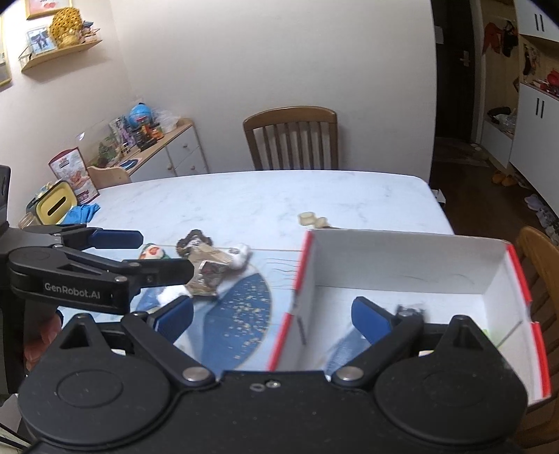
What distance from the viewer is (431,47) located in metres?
0.787

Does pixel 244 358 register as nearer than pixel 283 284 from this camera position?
Yes

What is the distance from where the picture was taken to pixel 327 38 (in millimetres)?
901

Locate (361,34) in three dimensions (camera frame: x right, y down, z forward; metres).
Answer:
(0.390, -0.911, 0.851)

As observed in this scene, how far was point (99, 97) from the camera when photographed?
3.184ft

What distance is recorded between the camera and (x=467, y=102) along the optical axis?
196.8cm

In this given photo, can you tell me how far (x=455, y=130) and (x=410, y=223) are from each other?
2.769 meters

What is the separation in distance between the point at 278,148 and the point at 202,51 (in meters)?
0.662

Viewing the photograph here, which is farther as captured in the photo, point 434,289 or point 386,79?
point 386,79

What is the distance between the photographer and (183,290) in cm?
38.3

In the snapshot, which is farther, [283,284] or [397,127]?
[397,127]

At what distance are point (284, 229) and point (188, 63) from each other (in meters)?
1.152

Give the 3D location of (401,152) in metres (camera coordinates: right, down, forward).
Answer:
(0.664, -0.451, 1.192)

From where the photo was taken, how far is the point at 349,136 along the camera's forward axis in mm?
1206

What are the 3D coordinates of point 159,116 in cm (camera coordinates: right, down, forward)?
(-61.9, -66.2, 120.6)

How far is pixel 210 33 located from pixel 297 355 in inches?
53.72

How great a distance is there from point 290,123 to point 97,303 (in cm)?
123.9

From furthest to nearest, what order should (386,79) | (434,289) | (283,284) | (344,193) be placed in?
(386,79) > (344,193) > (283,284) > (434,289)

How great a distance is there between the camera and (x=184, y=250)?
19.00 inches

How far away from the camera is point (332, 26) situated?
85.5 centimetres

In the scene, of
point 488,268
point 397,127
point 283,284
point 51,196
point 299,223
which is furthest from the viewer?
point 397,127

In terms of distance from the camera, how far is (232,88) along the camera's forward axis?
114.8cm

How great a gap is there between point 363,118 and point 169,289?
1.167 meters
